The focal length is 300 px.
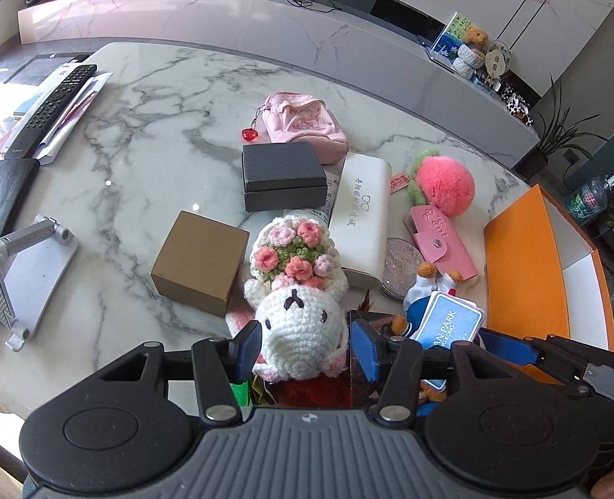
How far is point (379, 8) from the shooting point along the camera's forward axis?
3.776 feet

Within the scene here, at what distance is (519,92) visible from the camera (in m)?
1.262

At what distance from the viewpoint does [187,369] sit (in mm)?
90

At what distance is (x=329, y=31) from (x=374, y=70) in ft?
0.935

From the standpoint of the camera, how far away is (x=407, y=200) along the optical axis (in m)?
0.365

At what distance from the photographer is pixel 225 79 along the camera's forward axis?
0.386 m

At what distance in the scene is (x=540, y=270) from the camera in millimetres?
258

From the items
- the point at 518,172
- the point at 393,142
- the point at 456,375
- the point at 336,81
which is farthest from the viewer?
the point at 518,172

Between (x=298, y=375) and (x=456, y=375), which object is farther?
(x=298, y=375)

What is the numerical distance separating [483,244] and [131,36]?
5.904 ft

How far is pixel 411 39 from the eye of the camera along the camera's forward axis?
1.242m

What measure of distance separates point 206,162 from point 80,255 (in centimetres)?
16.5

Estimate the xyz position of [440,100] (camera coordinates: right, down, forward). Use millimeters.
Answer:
(674, -758, 1254)

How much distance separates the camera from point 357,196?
0.294m

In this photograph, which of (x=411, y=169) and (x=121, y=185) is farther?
(x=411, y=169)

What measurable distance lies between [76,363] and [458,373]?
25.5cm

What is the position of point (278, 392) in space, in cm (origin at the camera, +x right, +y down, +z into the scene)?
(-1.9, 9.5, 18.0)

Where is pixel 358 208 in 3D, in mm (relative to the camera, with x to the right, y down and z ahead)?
(50, -40, 285)

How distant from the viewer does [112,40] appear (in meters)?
1.036

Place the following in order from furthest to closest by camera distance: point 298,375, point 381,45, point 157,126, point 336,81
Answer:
point 336,81, point 381,45, point 157,126, point 298,375

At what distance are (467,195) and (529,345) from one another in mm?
223

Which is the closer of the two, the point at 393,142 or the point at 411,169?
the point at 411,169

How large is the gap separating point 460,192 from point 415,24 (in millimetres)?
1487
